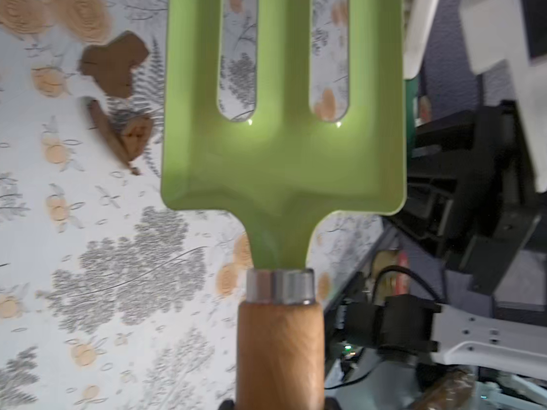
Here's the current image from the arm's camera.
[request] Checking: how far is the hand trowel seen at (283, 162) from my camera right now in centimetres?
[reply] 8.8 cm
[request] How far is the spot at pixel (539, 5) from me, looking through this camera in centimetres?
[reply] 13.7 cm
[request] Which one is less deep in the scene, the spot at pixel (490, 29) or the spot at pixel (39, 339)?
[reply] the spot at pixel (490, 29)
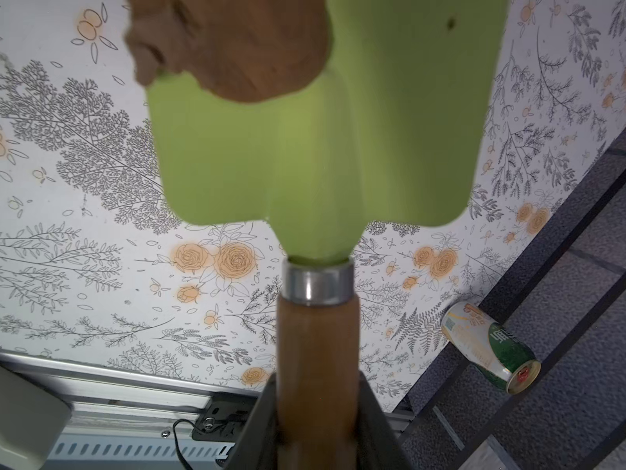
[request] Checking: how far is the can seen at (491, 346) from my camera right now in centimetres?
[reply] 34.1 cm
[request] How far is the spot at pixel (260, 319) from me, looking through this camera in centimetres?
[reply] 30.1 cm
[request] Which one is less deep in the scene, the spot at pixel (499, 402) or the spot at pixel (60, 313)?
[reply] the spot at pixel (60, 313)
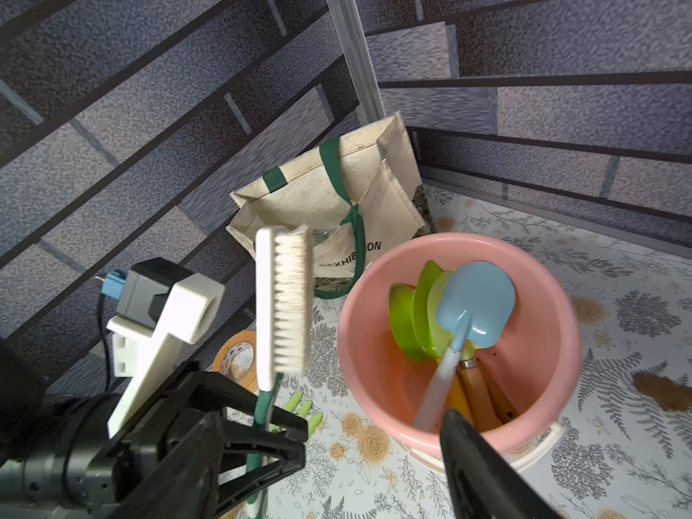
[request] Checking: how far is the bucket seen at (538, 341) from my camera right now in centimetres?
[reply] 30.3 cm
[request] How far is the brush seen at (284, 306) from me, looking through this camera in centimetres?
[reply] 16.2 cm
[request] Which one is less deep in the scene, the spot at pixel (241, 184) or the spot at pixel (345, 474)?
[reply] the spot at pixel (345, 474)
